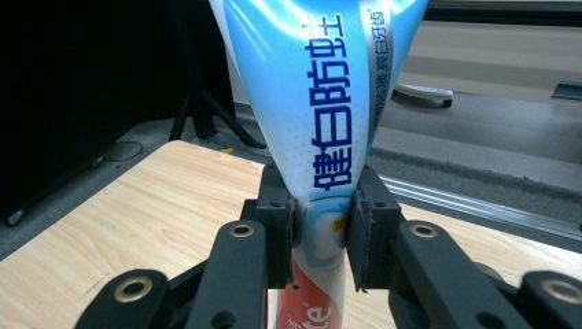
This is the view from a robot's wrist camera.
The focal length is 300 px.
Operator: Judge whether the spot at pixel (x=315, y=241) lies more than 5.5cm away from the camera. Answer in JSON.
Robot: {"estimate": true}
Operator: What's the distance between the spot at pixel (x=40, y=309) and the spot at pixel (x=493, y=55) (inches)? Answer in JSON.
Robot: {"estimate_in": 59.4}
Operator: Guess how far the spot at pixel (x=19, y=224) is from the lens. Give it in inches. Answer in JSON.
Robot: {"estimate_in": 52.8}
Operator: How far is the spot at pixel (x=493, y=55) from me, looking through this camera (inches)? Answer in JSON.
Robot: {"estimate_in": 46.6}
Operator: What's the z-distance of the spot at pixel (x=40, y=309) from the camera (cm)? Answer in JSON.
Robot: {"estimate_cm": 33.7}
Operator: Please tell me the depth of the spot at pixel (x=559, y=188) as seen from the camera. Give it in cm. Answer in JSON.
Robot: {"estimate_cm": 126.8}
